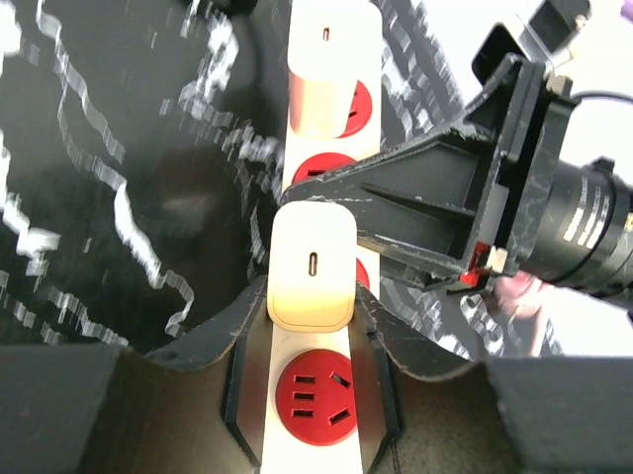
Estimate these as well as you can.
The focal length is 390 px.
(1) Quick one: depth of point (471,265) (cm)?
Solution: 15.9
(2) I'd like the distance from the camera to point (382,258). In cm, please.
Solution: 20.2
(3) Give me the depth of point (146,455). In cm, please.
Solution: 4.3
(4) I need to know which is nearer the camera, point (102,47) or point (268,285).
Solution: point (268,285)
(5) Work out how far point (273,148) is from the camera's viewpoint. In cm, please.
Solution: 24.2
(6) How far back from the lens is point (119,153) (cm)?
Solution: 18.6
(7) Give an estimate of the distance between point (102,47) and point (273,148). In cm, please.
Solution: 10.3
